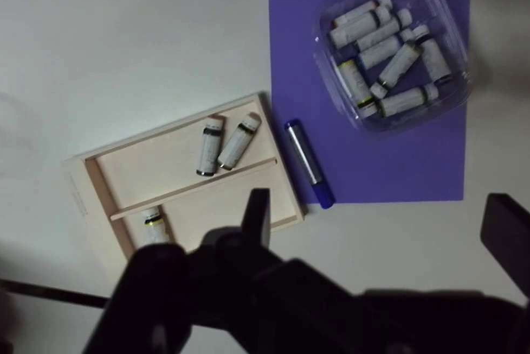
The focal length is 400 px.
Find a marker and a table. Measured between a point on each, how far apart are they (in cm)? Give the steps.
Marker: pixel (307, 159), depth ≈ 52.7 cm
Table: pixel (64, 45), depth ≈ 53.4 cm
Offset in the image plane ≈ 36.1 cm
Depth offset = 53.4 − 52.7 = 0.7 cm
Distance = √(offset in the image plane² + depth offset²) = √(36.1² + 0.7²) = 36.1 cm
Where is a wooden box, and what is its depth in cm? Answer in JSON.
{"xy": [140, 180], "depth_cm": 55.2}
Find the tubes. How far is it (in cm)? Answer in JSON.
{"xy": [210, 146], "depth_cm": 52.0}
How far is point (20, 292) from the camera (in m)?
0.58
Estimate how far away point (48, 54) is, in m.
0.54
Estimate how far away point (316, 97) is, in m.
0.53
